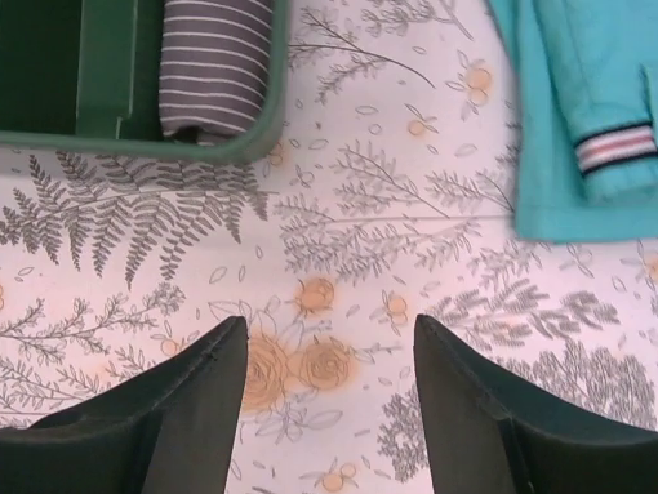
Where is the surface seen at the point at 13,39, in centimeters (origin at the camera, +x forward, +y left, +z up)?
(27.8, 17.1, 11.3)

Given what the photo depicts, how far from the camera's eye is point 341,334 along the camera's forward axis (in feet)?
0.920

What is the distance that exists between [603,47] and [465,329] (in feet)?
0.506

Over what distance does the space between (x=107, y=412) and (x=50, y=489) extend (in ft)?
0.091

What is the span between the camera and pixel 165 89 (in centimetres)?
21.8

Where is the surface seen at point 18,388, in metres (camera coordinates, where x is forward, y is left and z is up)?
(0.286, 0.177, -0.081)

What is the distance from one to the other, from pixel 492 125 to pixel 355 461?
0.201 meters

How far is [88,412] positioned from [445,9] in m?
0.269

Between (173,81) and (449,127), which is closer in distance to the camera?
(173,81)

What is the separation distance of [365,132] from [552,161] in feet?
0.320

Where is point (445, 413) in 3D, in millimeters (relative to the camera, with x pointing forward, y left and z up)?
(107, -25, -36)

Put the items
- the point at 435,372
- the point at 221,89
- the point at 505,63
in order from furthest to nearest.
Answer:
1. the point at 505,63
2. the point at 221,89
3. the point at 435,372

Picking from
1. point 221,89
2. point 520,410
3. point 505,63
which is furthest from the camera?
point 505,63

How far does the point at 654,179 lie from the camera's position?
9.11 inches

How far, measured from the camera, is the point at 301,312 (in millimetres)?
281

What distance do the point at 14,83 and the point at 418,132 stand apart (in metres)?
0.222

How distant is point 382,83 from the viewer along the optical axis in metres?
0.277

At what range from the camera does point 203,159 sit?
200 mm

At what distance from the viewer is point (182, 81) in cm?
21.5

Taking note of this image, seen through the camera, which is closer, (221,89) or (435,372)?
(435,372)

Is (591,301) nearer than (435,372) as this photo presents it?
No

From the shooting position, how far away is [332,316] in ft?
0.920

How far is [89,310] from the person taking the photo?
0.284 metres
